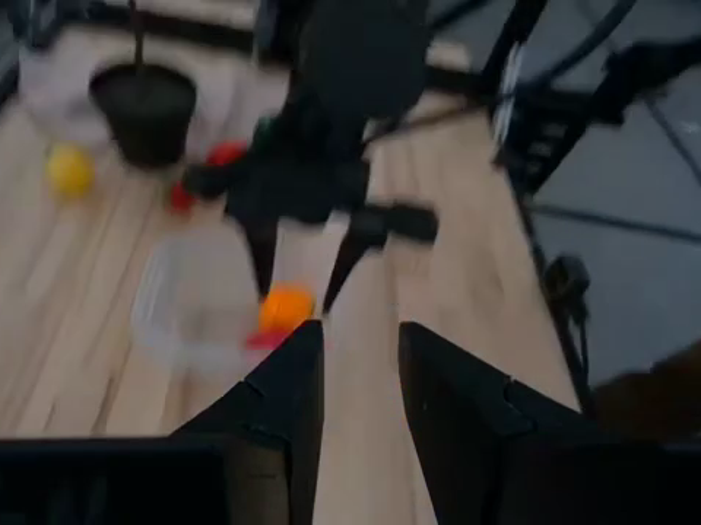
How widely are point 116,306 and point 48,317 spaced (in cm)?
6.2

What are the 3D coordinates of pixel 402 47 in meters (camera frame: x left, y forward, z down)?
(-0.025, 0.234, -0.106)

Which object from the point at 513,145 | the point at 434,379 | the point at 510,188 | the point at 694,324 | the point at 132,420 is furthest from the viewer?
the point at 694,324

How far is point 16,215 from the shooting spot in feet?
1.64

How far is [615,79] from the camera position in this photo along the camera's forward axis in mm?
874

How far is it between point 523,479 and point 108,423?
1.408 ft

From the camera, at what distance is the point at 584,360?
0.57 metres

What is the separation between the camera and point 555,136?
0.94 meters

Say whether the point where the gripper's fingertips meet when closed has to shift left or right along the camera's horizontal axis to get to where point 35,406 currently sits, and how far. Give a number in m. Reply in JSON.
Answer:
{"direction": "left", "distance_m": 0.277}

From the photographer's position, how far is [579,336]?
590mm

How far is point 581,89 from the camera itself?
3.136 feet

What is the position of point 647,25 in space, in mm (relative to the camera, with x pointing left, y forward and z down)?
(-2257, 3738, -1807)

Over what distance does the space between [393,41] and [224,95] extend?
52.1 centimetres

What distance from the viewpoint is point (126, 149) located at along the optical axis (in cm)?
55.1

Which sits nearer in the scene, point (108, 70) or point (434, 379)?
point (434, 379)

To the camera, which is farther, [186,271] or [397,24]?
[186,271]

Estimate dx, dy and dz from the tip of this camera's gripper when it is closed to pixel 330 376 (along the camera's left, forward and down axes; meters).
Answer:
(0.024, 0.369, 0.096)

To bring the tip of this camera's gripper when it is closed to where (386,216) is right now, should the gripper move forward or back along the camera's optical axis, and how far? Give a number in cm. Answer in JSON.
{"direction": "forward", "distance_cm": 21.3}

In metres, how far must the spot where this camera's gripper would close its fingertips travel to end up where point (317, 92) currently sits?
0.16

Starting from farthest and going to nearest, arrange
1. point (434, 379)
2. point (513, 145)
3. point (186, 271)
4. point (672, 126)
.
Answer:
point (672, 126), point (513, 145), point (186, 271), point (434, 379)

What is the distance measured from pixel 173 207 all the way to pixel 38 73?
11.98 inches

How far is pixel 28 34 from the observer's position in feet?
2.20

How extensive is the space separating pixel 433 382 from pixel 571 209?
7.678 feet

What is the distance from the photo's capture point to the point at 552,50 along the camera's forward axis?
312.9 centimetres

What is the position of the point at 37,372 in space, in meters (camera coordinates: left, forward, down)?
(0.284, 0.407, 0.100)

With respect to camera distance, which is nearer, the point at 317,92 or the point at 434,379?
the point at 434,379

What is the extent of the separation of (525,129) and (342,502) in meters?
0.77
